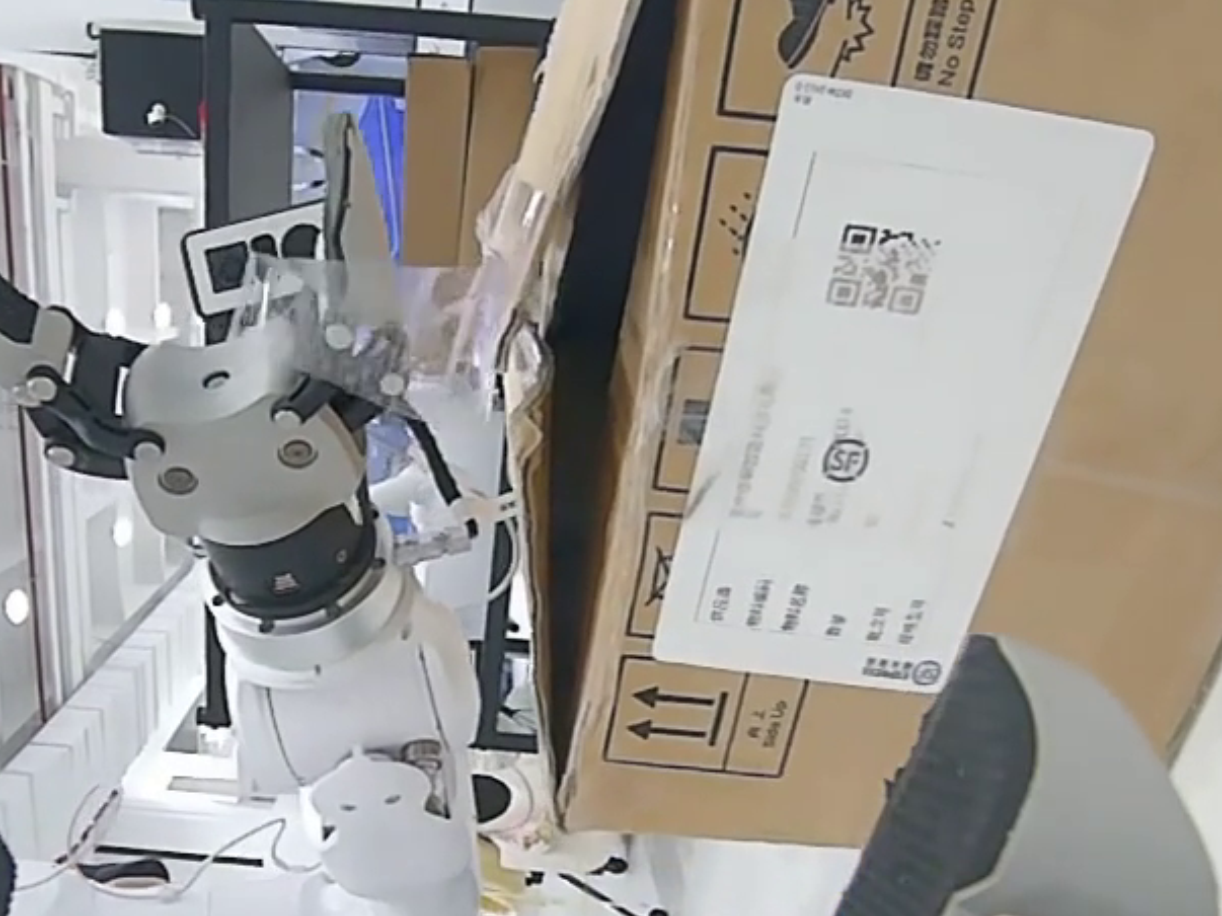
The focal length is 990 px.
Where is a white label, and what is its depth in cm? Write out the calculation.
Location: (910, 402)
Edge pixels: (832, 684), (973, 101)
Size in the image = sqrt((973 - 832)^2 + (684 - 101)^2) = 600 px
True size ≈ 13.8 cm
Depth = focal length * true size / size in the image = 990 * 13.8 / 600 = 22.8 cm
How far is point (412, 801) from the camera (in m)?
0.43
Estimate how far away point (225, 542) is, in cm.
32.3
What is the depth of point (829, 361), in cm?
21.8
